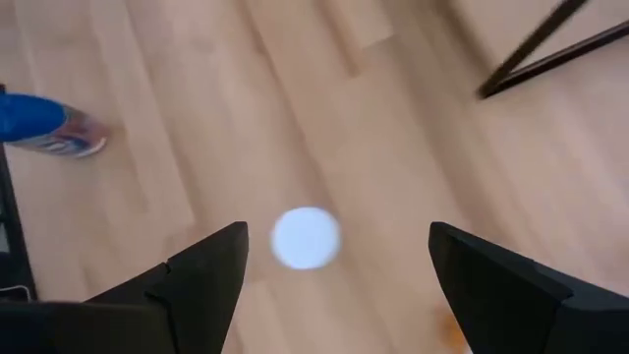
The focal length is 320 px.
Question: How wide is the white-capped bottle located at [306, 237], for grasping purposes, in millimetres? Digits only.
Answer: 49

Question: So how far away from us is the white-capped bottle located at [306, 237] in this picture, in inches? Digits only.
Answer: 8.9

